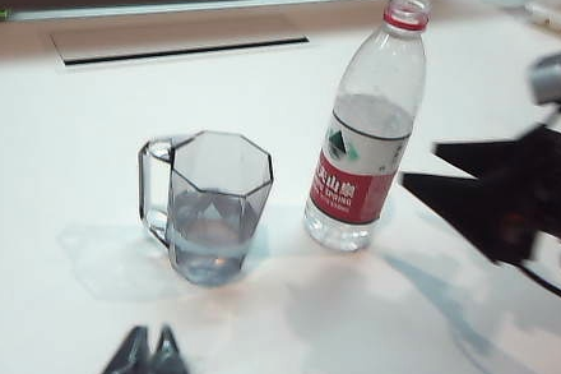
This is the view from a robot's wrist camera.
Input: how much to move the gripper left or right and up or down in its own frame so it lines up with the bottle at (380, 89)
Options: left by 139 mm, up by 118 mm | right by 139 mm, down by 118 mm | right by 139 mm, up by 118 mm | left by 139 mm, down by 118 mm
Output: right by 139 mm, down by 118 mm
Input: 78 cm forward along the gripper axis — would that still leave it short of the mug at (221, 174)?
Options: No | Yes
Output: No
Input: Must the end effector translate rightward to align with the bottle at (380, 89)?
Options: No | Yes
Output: Yes
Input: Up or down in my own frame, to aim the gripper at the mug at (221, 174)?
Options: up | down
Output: down
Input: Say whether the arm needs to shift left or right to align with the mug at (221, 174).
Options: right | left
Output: right
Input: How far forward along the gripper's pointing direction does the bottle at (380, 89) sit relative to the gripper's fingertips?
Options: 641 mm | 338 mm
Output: 338 mm
